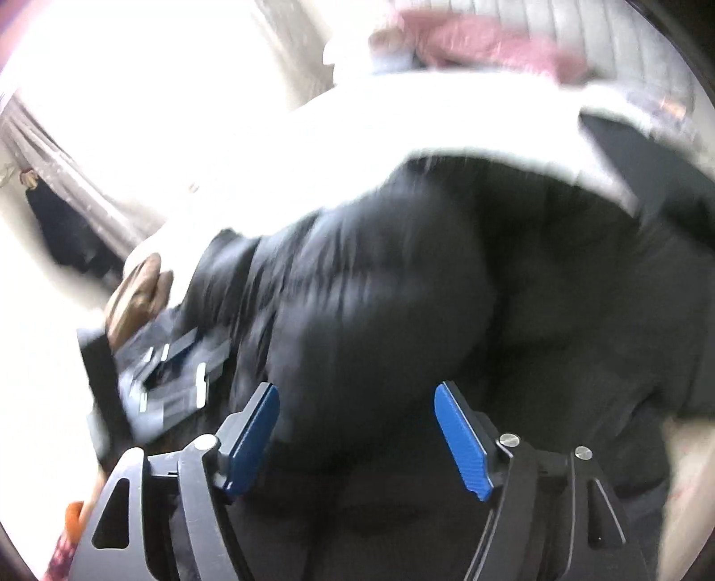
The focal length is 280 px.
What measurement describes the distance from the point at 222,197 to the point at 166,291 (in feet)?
1.239

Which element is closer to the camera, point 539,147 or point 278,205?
point 539,147

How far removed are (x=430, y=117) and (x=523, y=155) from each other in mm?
294

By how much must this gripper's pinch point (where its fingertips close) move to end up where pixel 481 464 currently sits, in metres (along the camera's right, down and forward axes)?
(0.035, 0.008, -0.064)

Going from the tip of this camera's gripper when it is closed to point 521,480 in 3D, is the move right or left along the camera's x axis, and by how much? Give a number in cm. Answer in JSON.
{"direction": "right", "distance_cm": 4.1}

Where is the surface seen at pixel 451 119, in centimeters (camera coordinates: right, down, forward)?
(21.7, -44.8, 49.9)

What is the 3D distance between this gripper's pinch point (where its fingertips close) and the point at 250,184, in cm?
78.0

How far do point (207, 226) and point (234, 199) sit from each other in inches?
4.47

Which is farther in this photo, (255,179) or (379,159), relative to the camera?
(255,179)

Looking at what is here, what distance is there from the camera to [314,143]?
0.685m

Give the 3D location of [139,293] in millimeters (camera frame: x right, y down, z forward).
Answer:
(-519, -42, 498)

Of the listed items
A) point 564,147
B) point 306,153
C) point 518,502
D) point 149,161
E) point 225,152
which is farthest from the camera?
point 225,152

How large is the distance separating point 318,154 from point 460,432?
0.718m

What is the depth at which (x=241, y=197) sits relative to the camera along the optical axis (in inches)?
26.93

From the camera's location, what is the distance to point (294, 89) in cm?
165.8

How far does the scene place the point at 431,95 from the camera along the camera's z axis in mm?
623

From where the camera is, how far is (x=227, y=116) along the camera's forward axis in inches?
59.54

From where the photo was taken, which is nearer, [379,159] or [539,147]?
[539,147]

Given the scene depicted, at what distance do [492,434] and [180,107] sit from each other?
2.353 metres

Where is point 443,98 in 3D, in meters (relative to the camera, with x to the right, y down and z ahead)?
(0.242, -0.609, 0.584)

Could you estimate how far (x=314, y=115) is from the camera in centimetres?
88.6

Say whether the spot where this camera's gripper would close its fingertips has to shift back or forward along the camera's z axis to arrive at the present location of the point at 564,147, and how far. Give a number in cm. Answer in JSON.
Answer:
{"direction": "forward", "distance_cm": 20.5}

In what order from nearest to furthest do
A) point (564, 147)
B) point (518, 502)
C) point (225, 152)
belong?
point (518, 502) < point (564, 147) < point (225, 152)

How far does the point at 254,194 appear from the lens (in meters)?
0.655

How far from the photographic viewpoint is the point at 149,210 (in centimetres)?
152.0

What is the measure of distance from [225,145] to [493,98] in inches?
75.50

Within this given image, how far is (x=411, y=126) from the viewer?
0.538 metres
